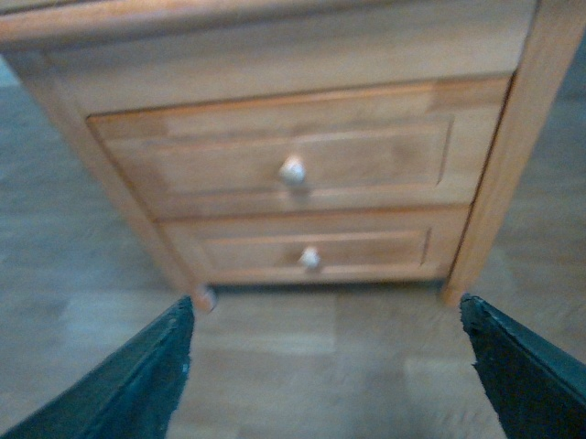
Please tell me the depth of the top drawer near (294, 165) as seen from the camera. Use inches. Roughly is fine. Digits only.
14
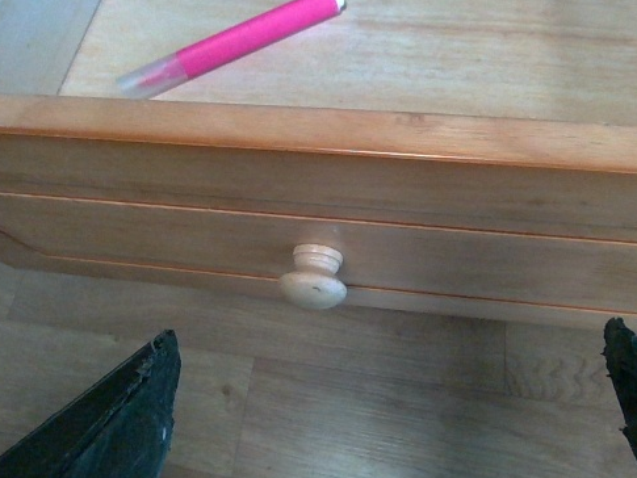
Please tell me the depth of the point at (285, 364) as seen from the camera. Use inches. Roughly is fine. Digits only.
20
